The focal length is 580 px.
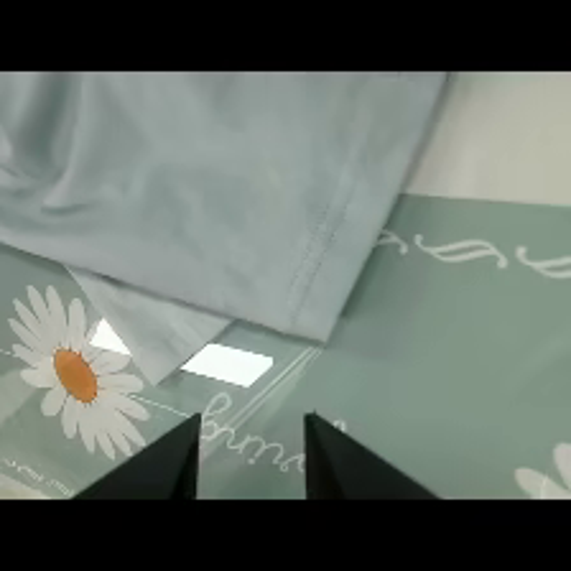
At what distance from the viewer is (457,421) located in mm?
235

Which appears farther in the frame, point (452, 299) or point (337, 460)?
point (452, 299)

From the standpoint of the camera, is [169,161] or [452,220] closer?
[452,220]

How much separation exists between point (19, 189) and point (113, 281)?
71 mm

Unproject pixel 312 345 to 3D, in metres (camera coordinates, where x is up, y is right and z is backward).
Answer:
(-0.012, 0.029, -0.259)

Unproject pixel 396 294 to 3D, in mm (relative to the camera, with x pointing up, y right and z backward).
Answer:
(9, 58, -226)

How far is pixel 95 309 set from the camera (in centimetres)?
33.2

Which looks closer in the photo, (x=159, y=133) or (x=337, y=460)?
(x=337, y=460)

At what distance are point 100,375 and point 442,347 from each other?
21.3 cm

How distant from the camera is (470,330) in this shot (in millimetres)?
215

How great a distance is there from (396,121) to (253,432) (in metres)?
0.171

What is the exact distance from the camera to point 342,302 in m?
0.239

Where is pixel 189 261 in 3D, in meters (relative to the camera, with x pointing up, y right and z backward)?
(0.027, -0.027, -0.278)

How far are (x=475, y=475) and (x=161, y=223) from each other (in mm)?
177

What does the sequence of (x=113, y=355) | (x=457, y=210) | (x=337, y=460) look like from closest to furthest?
(x=337, y=460) → (x=457, y=210) → (x=113, y=355)

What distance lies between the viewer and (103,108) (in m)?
0.266

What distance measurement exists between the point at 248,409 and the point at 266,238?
9.5 centimetres

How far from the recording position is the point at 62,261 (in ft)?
1.066

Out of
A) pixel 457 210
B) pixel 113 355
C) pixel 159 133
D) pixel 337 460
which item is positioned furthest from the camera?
pixel 113 355

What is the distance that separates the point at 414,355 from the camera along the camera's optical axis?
0.764 feet

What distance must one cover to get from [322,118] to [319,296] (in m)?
0.072

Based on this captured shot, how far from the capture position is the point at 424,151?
0.198 m

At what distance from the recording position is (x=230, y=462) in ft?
1.067
